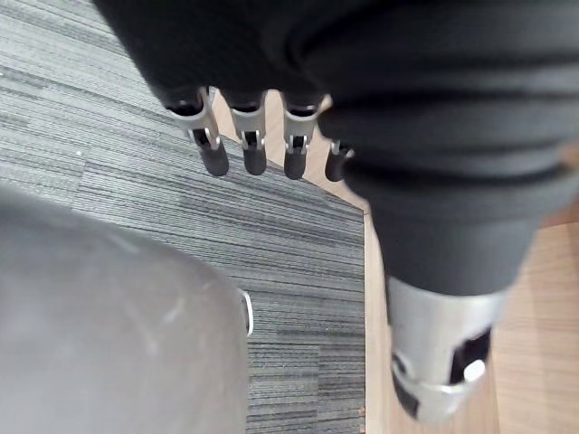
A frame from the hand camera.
The estimated depth of the spot at pixel (263, 61) from the camera is 6.0 cm.
The photo places the spot at pixel (98, 397) at a depth of 7.3 cm.
The distance between the lens and the spot at pixel (33, 29) is 46.9 cm.
From where the picture was taken, the spot at pixel (44, 110) is about 44.9 cm away.
The spot at pixel (394, 249) and the spot at pixel (194, 169) differ in depth, and the closer of them is the spot at pixel (394, 249).
